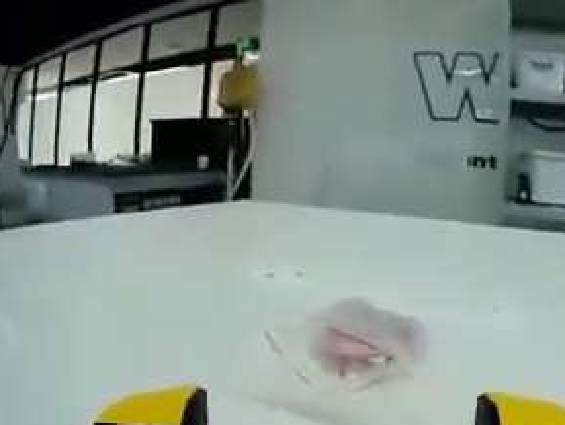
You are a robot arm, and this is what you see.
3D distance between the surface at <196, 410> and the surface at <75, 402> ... 148 mm
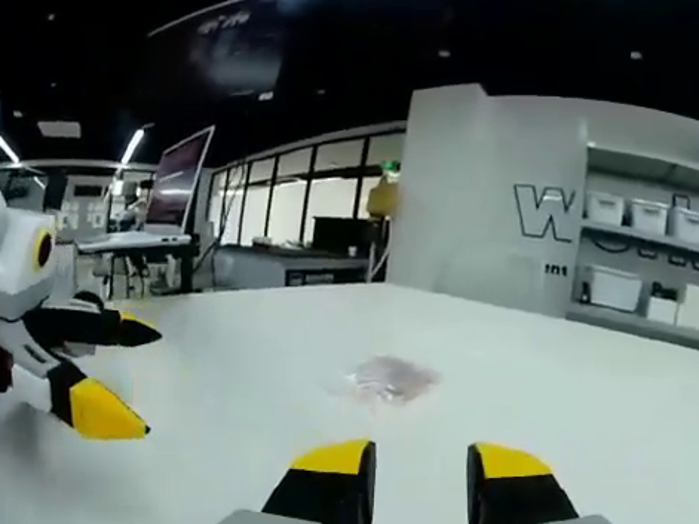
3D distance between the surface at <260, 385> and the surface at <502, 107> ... 3150 mm
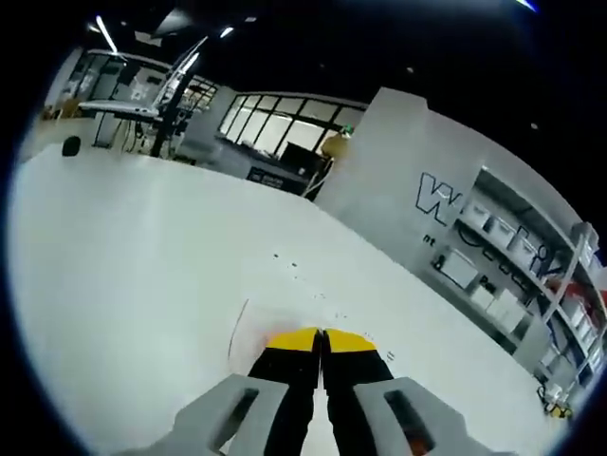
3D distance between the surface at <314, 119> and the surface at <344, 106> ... 700 mm
